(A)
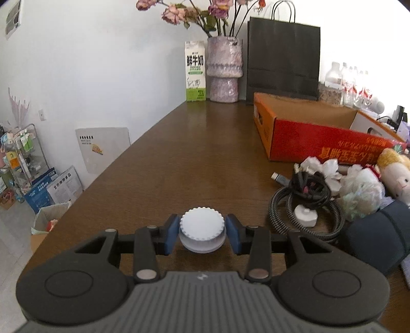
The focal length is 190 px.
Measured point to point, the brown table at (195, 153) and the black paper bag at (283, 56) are 49.6cm apart.
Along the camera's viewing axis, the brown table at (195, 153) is 32.4cm out.
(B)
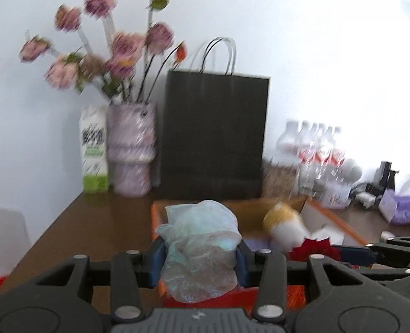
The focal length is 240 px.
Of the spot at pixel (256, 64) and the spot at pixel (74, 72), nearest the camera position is the spot at pixel (74, 72).
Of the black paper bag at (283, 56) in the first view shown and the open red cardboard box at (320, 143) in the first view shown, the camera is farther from the black paper bag.
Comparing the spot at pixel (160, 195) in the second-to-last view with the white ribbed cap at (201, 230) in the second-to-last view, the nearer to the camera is the white ribbed cap at (201, 230) in the second-to-last view.
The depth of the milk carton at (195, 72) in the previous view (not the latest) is 62.6cm.
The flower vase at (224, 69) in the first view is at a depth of 57.7cm.
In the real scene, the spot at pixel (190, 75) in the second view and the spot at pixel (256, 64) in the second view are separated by 21.8cm, point to point.
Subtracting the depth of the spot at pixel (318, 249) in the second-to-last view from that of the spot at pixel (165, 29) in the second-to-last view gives 55.9cm.
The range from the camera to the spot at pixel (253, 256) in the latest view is 10.5cm.
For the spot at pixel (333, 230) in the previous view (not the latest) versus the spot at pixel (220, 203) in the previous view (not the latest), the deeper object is the spot at pixel (220, 203) in the previous view (not the latest).
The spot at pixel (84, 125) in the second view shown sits 57.0cm from the camera.
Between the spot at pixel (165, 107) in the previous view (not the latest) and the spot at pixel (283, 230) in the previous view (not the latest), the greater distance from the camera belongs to the spot at pixel (165, 107) in the previous view (not the latest).
